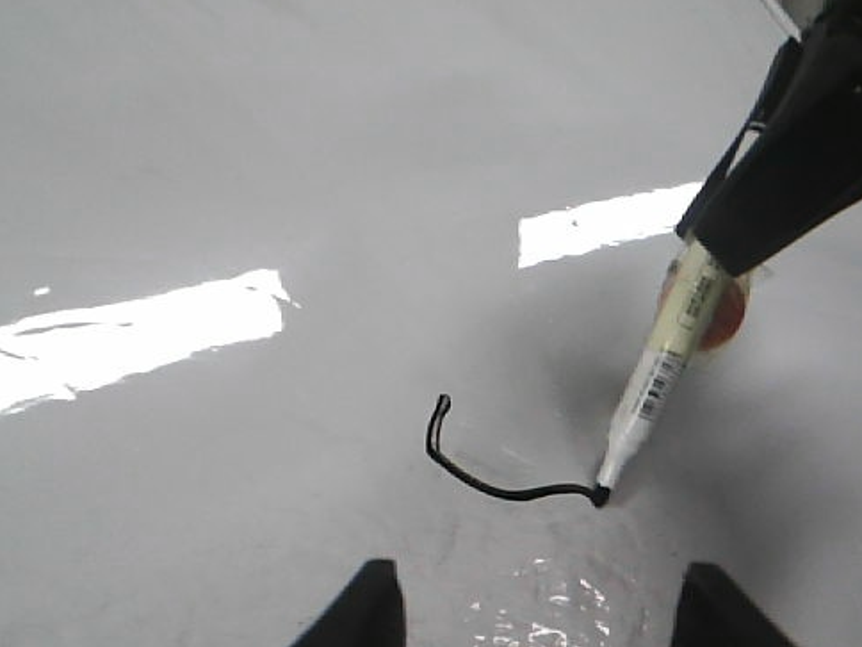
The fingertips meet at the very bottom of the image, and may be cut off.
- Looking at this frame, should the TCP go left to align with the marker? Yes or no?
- No
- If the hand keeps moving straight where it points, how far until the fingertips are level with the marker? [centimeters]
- 17 cm
